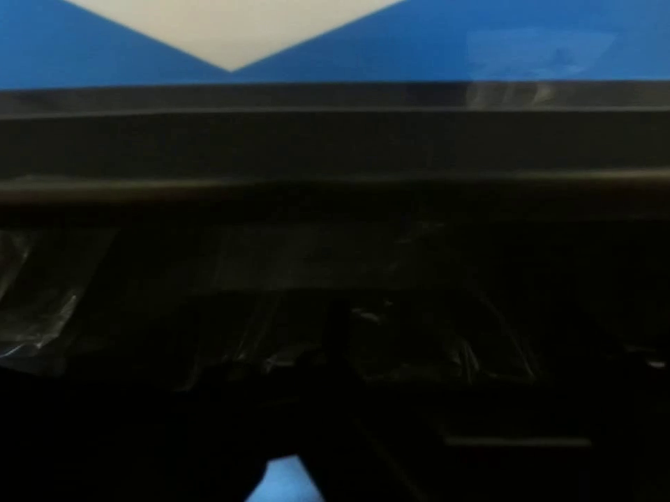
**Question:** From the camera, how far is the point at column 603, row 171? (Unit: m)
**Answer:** 0.102

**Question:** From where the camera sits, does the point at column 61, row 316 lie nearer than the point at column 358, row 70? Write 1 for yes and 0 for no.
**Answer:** 0

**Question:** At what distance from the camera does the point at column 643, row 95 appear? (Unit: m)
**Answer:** 0.106

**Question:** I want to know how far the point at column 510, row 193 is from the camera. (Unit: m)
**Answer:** 0.106

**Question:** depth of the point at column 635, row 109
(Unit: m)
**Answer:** 0.105

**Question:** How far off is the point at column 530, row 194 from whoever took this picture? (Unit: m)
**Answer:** 0.107

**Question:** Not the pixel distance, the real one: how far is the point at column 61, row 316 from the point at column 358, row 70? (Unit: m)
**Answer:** 0.261

